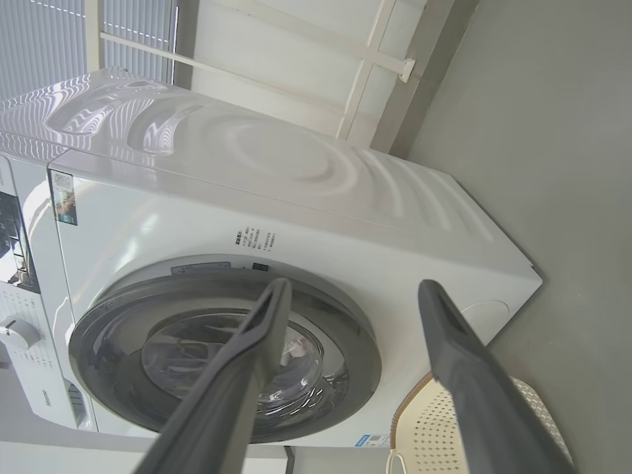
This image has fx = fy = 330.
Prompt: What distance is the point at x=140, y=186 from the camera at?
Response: 0.384 meters

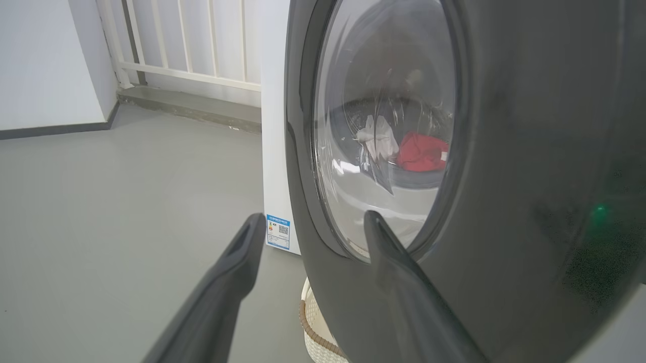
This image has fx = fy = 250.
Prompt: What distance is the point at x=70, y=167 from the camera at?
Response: 0.984 meters

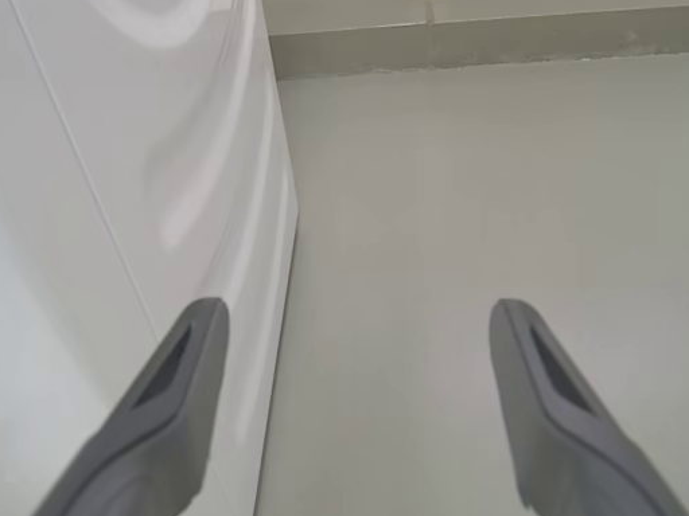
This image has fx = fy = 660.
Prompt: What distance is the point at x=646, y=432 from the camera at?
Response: 0.537 meters

